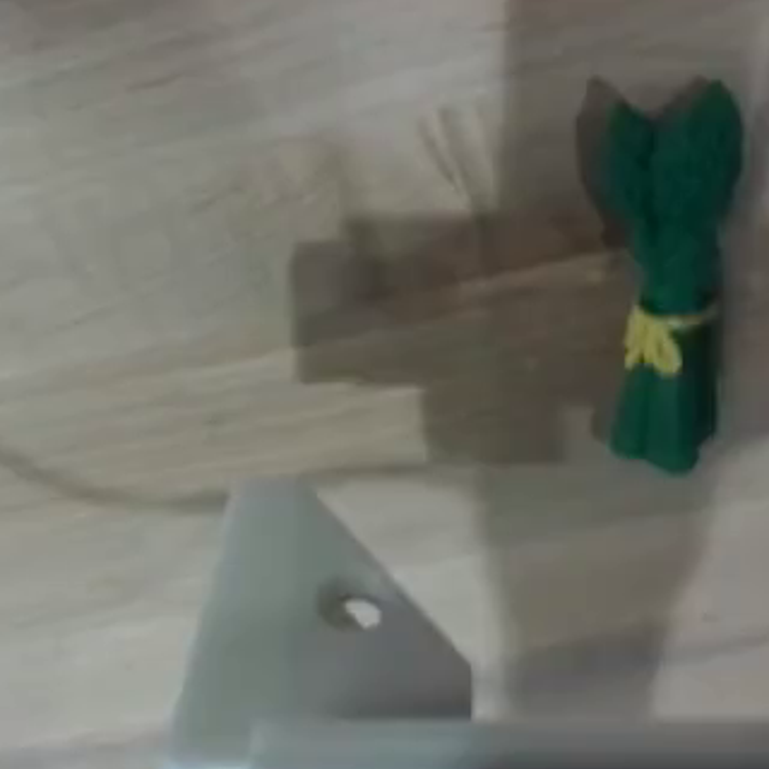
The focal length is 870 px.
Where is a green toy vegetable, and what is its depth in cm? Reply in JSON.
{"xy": [669, 265], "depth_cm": 21.6}
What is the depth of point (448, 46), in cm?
21.9
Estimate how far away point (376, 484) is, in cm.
25.6
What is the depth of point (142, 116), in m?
0.220
